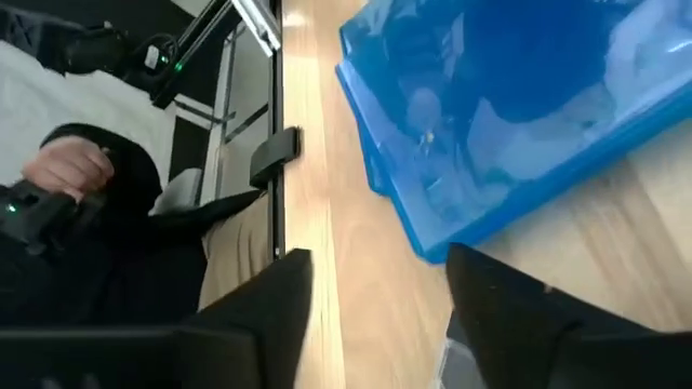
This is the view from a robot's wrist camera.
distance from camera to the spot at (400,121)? 17.2 centimetres
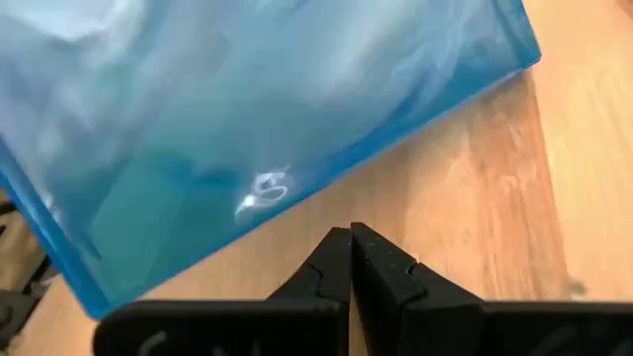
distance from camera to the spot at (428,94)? 11.5 centimetres
